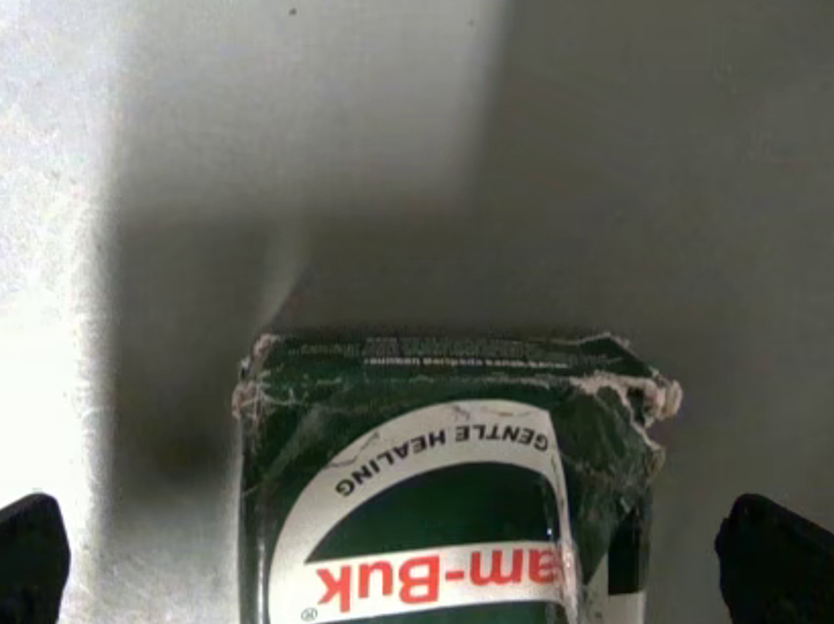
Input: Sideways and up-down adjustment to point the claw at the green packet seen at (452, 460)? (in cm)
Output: 0.9 centimetres right and 1.5 centimetres up
